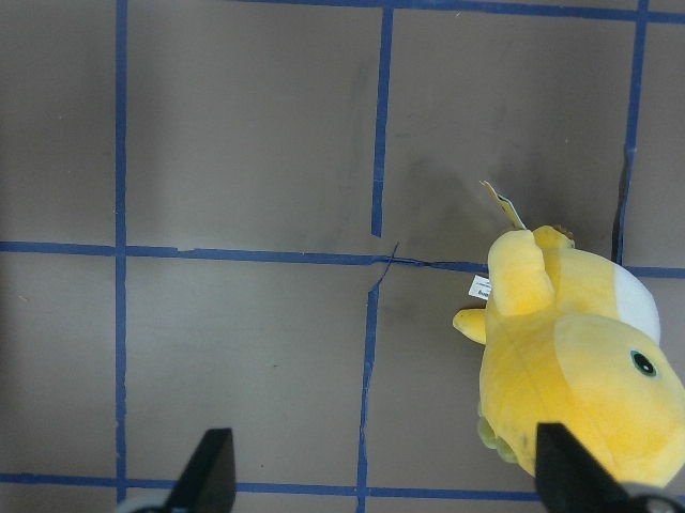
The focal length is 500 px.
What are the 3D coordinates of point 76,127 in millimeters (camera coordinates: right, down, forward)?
(-247, -121, 458)

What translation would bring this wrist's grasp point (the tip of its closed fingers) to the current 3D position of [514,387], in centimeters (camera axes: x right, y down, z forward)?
(9.0, 2.0, 13.7)

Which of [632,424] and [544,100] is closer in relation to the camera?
[632,424]

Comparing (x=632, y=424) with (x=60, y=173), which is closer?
(x=632, y=424)

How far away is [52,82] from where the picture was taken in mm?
454

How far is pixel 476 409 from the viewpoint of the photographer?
48.8 centimetres

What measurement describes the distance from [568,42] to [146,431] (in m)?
0.545

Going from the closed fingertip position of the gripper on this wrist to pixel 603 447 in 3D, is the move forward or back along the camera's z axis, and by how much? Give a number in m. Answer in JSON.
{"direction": "forward", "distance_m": 0.102}

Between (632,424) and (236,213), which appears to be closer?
(632,424)

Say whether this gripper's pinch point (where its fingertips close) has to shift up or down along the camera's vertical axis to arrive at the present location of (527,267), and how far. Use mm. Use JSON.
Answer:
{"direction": "up", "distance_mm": 51}

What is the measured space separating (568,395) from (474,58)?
316 millimetres

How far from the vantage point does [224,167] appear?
0.463 m

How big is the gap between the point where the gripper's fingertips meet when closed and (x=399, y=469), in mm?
369

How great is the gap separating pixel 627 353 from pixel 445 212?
0.726ft

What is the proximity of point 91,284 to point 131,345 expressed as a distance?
0.069 metres

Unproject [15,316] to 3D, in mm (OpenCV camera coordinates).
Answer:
(-315, 56, 475)

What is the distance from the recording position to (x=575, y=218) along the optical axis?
469mm

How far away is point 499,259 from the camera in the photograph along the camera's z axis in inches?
13.82

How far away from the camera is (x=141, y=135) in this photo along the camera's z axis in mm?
459

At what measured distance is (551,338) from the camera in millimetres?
299

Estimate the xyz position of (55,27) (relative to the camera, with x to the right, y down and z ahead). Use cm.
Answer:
(-26.2, -21.0, 44.9)

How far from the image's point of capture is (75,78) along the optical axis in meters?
0.454

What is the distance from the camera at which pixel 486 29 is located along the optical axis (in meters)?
0.452

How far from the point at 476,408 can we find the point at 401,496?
0.116 metres

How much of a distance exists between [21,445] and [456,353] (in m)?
0.437
